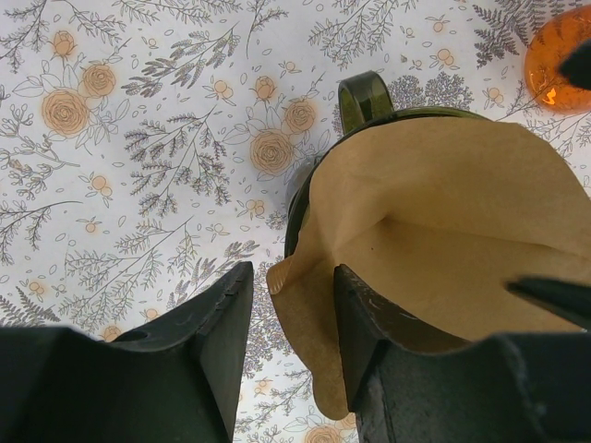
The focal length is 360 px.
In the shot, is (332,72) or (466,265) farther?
(332,72)

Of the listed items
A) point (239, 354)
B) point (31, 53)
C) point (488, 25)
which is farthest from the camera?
point (488, 25)

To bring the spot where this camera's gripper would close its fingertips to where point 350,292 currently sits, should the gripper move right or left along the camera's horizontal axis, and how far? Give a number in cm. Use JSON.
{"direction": "right", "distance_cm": 1.8}

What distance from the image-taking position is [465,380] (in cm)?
3.9

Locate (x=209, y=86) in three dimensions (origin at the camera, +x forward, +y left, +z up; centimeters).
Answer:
(31.5, 7.7, 12.2)

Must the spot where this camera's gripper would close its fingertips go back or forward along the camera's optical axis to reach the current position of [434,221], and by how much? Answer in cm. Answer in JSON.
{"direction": "forward", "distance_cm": 2.4}

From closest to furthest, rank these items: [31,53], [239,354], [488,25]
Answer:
[239,354] → [31,53] → [488,25]

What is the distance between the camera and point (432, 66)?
12.77 inches

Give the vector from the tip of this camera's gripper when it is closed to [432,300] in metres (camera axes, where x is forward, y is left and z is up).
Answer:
(0.009, -0.062, -0.014)

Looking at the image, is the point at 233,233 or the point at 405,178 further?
the point at 233,233

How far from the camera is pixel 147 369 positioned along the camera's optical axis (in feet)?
0.152

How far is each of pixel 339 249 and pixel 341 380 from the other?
0.055 m

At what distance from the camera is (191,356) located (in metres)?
0.065

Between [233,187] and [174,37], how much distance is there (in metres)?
0.138

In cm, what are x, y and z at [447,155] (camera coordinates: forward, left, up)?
(12.5, -5.3, 2.4)

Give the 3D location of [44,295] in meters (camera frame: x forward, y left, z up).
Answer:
(0.334, 0.236, -0.067)

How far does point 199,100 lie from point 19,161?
0.167m

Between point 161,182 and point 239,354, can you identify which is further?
point 161,182

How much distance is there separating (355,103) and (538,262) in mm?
94

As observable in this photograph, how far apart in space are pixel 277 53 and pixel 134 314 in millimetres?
275

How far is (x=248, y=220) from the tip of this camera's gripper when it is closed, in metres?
0.192

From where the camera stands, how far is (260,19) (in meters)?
0.309

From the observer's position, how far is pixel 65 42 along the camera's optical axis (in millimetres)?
302

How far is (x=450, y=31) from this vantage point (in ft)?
1.051

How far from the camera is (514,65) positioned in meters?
0.329

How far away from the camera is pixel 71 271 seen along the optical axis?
33.2 cm

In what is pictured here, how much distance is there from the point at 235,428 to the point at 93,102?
1.119 feet
